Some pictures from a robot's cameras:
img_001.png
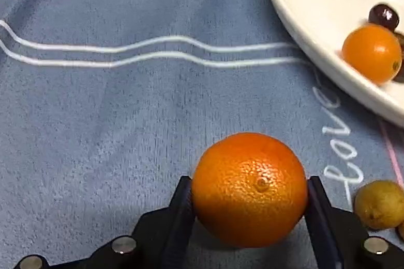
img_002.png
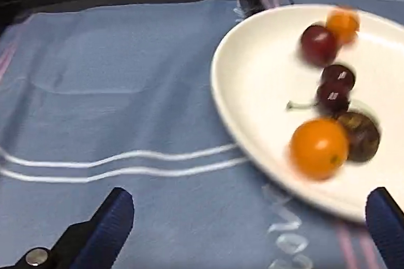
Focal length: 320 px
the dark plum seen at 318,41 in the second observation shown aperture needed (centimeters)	3.6
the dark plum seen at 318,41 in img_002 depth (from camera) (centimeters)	27.5
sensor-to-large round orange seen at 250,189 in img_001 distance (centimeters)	10.0
